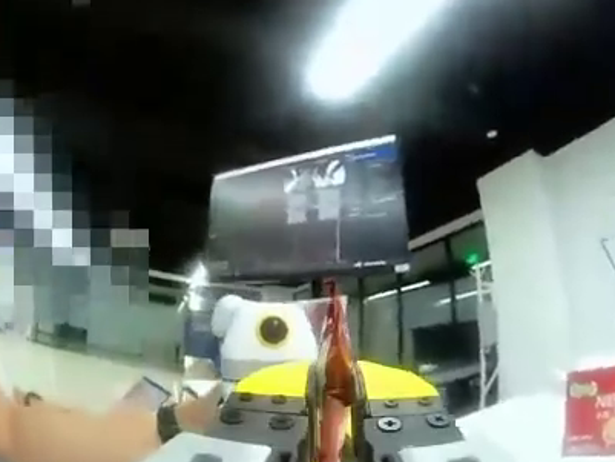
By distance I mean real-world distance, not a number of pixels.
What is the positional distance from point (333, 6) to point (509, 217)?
88.11 inches

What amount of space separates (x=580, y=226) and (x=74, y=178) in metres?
5.48

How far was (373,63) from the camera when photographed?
1668mm

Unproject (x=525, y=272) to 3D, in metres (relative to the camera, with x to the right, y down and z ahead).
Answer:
(1.787, 0.376, 2.236)

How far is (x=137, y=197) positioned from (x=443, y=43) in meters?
3.69

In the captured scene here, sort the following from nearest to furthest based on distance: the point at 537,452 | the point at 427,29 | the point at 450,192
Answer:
the point at 537,452 → the point at 427,29 → the point at 450,192

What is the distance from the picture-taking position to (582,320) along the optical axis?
183.1 cm

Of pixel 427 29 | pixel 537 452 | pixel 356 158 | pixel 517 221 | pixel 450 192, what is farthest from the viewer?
pixel 450 192

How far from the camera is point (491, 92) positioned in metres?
1.96

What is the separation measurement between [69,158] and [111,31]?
199.0 cm

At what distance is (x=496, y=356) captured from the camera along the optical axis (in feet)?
7.45

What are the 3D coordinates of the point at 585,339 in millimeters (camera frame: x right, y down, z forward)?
(2164, 929, 1762)

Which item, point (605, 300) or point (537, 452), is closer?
point (537, 452)

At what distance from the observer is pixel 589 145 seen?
1920 millimetres

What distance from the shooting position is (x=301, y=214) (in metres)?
0.84

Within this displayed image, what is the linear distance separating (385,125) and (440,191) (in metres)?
1.14

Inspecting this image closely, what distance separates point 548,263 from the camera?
6.731 feet

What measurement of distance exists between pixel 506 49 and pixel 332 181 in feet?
5.94

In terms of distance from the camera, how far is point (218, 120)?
8.240ft

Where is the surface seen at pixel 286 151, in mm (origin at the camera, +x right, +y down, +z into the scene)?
(-194, -695, 2782)

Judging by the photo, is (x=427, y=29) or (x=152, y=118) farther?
(x=152, y=118)

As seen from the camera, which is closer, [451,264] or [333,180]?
[333,180]

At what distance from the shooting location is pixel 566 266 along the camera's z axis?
79.72 inches
